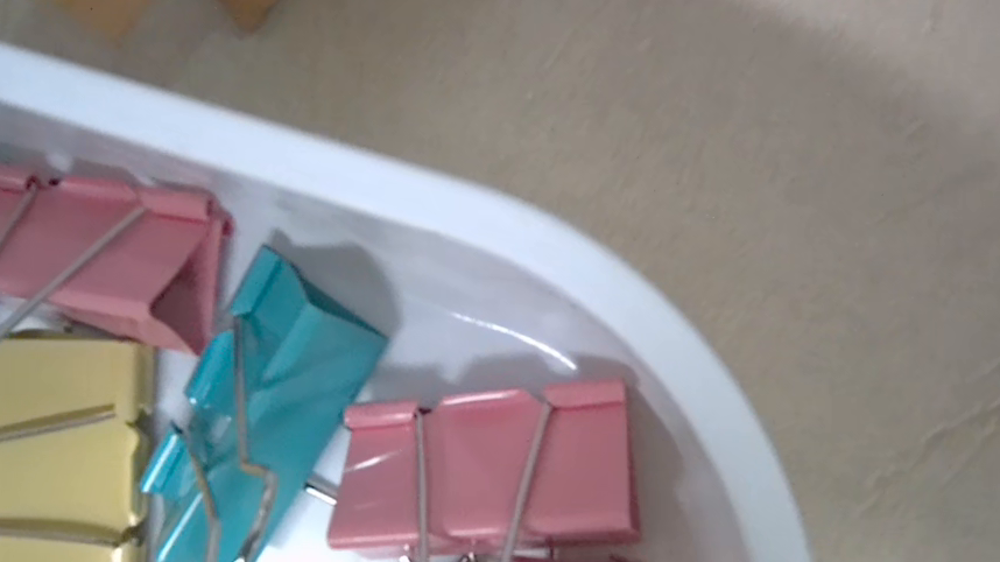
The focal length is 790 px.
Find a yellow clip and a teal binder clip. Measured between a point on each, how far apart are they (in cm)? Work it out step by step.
Yellow clip: pixel (63, 477), depth ≈ 14.8 cm
Teal binder clip: pixel (281, 374), depth ≈ 14.0 cm
Offset across the image ≈ 4.7 cm
Depth offset = 14.8 - 14.0 = 0.8 cm
Distance = √(offset across the image² + depth offset²) = √(4.7² + 0.8²) = 4.8 cm
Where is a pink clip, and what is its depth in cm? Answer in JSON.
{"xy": [141, 292], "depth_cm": 13.7}
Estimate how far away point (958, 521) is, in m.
0.138
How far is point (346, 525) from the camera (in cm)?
13.9
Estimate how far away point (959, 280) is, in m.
0.134
